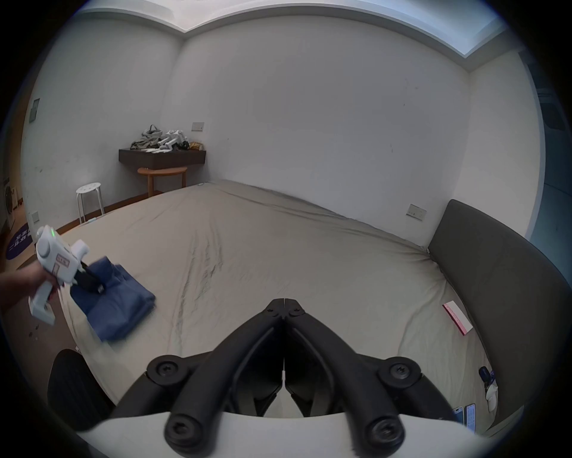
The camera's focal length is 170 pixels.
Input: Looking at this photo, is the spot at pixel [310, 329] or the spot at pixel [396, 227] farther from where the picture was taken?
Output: Of the spot at pixel [310, 329] and the spot at pixel [396, 227], the one farther from the camera is the spot at pixel [396, 227].
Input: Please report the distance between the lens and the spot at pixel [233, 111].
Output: The depth of the spot at pixel [233, 111] is 126.0 centimeters.
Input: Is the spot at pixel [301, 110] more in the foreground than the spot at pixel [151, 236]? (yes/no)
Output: No
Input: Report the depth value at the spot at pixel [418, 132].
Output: Measured from the camera, the spot at pixel [418, 132] is 89.6 centimeters away.
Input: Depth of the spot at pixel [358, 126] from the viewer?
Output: Seen from the camera, the spot at pixel [358, 126] lies at a depth of 104.5 centimeters.
